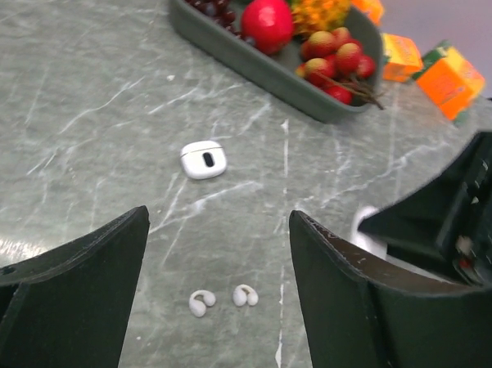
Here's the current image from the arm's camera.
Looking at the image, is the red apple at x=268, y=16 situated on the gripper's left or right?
right
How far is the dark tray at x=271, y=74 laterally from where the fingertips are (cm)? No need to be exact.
right 6
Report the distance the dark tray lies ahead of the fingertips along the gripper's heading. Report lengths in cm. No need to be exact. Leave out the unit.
31
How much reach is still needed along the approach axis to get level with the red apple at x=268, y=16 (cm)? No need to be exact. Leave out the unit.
38
